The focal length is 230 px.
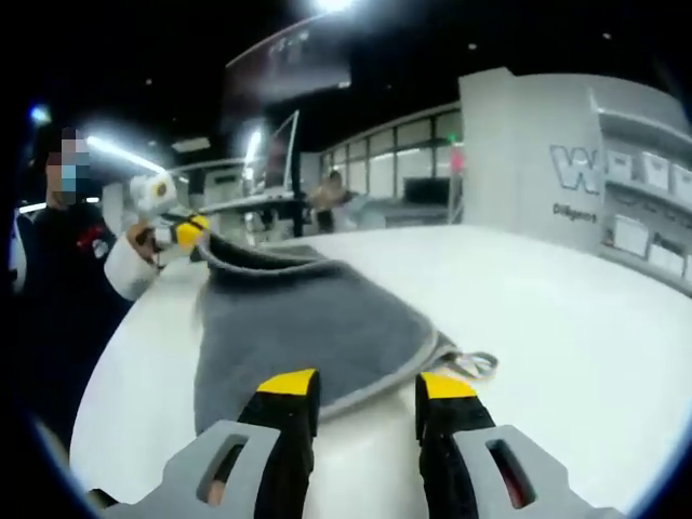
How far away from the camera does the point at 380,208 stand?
225.7cm

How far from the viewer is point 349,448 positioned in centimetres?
9.7

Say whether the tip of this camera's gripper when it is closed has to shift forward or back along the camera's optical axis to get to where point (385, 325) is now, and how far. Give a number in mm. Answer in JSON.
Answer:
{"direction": "forward", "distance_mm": 37}

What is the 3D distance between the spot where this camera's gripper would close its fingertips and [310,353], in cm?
4.4

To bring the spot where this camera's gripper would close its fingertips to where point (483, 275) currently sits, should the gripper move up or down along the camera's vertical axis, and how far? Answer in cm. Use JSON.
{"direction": "up", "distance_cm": 4.6}

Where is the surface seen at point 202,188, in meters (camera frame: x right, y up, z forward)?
(-2.583, 1.316, 2.908)

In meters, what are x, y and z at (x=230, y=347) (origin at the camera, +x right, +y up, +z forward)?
(-0.093, -0.056, 0.138)

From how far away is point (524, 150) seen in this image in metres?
1.780

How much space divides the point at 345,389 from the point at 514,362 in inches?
5.53

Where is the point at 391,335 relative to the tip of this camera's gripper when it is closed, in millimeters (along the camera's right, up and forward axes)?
(9, 10, 25)

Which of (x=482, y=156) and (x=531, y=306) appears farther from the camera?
(x=482, y=156)

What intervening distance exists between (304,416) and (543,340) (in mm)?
227

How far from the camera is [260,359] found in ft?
0.409

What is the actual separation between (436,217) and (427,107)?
2.347 metres

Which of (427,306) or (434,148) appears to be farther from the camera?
(434,148)

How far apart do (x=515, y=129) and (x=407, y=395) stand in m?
2.839

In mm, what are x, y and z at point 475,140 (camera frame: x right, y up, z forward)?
(1330, 1523, 2150)

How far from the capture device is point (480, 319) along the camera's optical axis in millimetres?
219

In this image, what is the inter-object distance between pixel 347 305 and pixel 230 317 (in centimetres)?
10.6

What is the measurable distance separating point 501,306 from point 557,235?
2.456 metres

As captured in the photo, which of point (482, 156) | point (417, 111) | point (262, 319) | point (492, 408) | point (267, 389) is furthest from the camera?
point (417, 111)

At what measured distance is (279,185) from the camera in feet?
1.961

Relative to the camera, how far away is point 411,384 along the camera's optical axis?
0.144 metres

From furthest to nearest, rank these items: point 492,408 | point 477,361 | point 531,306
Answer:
point 531,306 → point 477,361 → point 492,408

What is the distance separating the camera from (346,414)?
0.120m

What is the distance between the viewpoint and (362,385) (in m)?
0.114

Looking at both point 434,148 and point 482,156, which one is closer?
point 482,156
